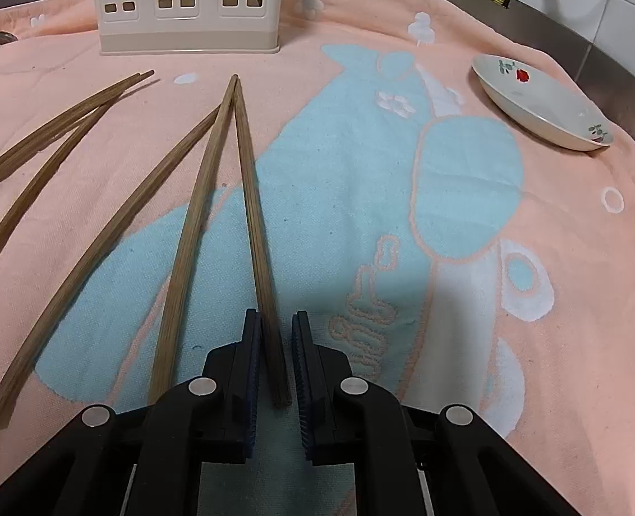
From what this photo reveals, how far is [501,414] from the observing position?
0.120m

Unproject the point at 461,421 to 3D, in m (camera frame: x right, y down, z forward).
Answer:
(0.034, 0.037, 0.068)

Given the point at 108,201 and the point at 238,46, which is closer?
the point at 108,201

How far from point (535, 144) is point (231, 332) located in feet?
1.005

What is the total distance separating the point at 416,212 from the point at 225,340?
11.8cm

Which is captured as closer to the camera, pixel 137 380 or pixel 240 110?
pixel 137 380

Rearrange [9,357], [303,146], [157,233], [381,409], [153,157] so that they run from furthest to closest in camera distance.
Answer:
1. [303,146]
2. [153,157]
3. [157,233]
4. [9,357]
5. [381,409]

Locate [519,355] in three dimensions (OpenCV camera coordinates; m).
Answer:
(0.096, 0.046, 0.137)

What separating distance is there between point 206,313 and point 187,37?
275 millimetres

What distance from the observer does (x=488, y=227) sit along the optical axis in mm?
185

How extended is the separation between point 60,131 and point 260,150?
147 millimetres

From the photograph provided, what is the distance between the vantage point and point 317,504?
9.3cm

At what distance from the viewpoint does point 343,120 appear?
8.93 inches

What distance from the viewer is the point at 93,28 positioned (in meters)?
0.308

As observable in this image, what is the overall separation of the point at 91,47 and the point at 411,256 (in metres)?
0.389

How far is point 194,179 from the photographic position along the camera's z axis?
0.170 meters

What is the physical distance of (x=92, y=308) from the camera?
0.118 metres

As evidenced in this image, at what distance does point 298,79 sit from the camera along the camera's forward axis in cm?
25.9

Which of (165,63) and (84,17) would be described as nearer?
(165,63)

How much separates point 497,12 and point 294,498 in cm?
52.7

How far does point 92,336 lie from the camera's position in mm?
111

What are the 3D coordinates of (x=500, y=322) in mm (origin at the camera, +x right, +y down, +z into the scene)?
(88, 31, 147)

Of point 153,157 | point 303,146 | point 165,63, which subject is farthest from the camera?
point 165,63
